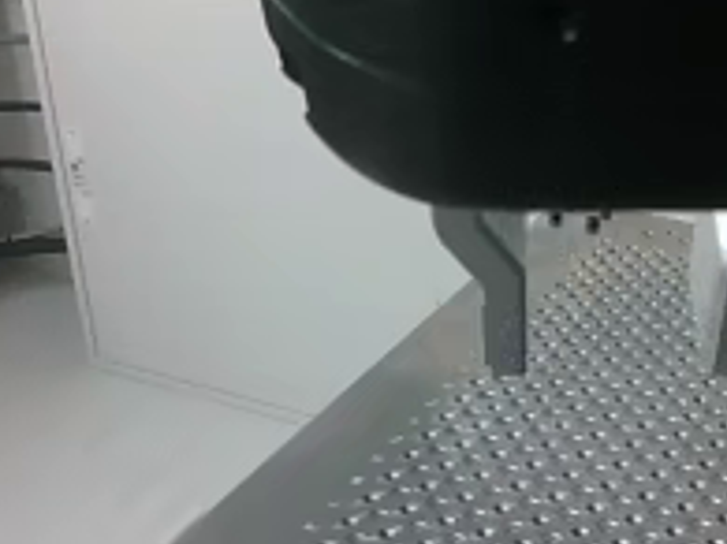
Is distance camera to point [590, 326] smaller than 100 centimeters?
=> yes
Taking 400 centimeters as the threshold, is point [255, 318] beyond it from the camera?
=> no
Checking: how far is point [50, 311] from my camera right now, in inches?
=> 87.7 inches
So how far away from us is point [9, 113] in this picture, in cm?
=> 218.4 centimeters
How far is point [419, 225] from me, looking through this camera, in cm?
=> 155.0 centimeters
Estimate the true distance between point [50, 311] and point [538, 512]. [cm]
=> 182.5 centimeters
